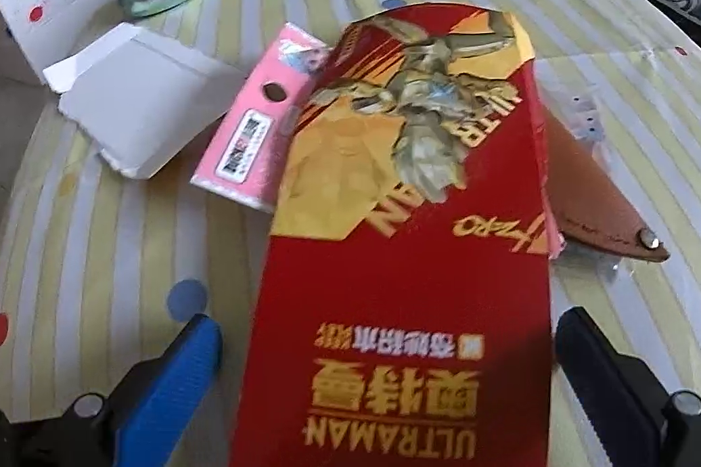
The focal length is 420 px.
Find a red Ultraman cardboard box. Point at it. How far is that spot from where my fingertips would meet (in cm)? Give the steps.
Where the fingertips would meet: at (387, 313), depth ≈ 13.1 cm
Red Ultraman cardboard box: at (390, 442), depth ≈ 8.6 cm
Ahead = object depth - fingertip depth = 8.6 - 13.1 = -4.5 cm
Right of the fingertips ≈ 0.1 cm
Down from the fingertips ≈ 2.1 cm
Straight-line distance = sqrt(ahead^2 + right^2 + down^2) = sqrt((-4.5)^2 + 0.1^2 + 2.1^2) = 5.0 cm
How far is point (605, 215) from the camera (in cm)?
11.9
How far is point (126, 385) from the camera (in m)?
0.07
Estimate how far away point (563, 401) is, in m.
0.10
